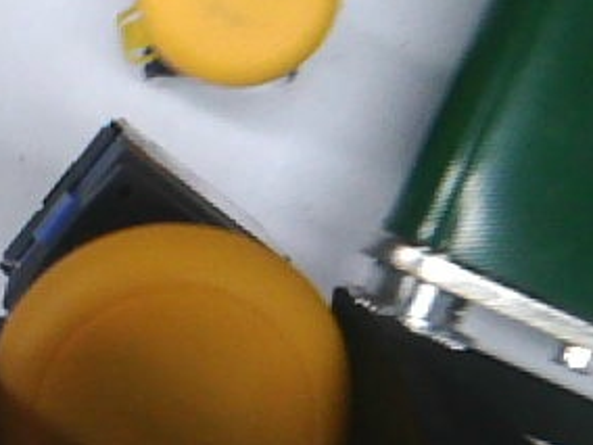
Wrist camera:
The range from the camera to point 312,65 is 258 mm.
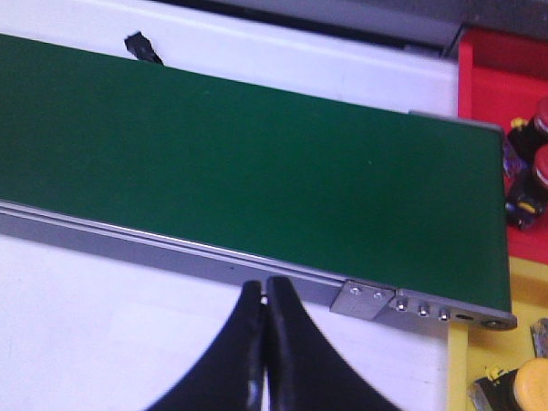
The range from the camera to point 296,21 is 503 mm.
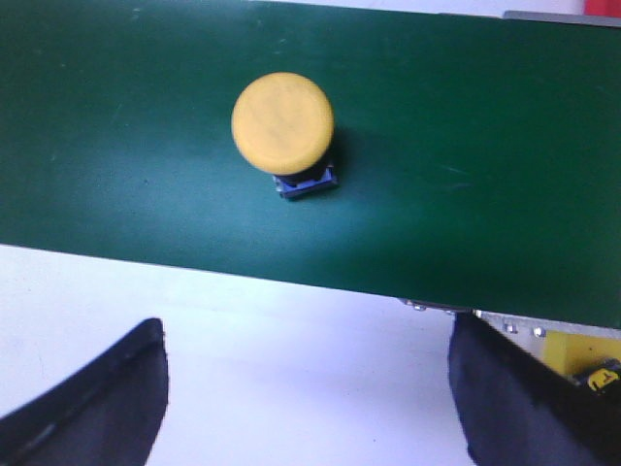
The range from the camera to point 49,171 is 261 mm.
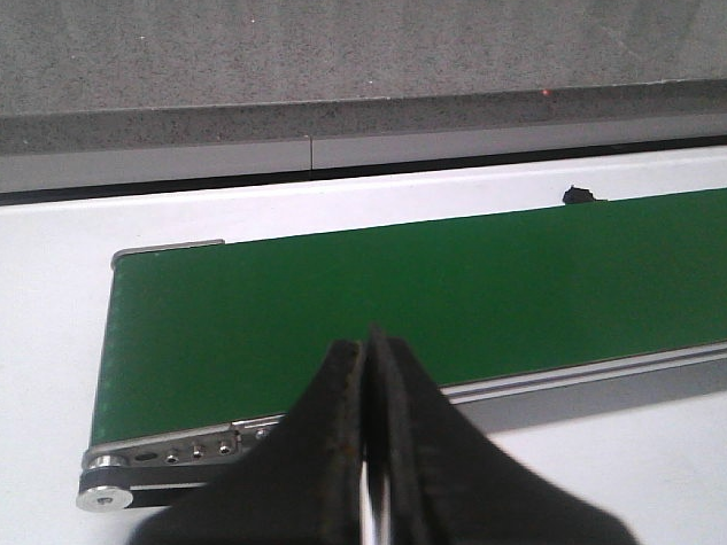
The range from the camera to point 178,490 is 320 mm.
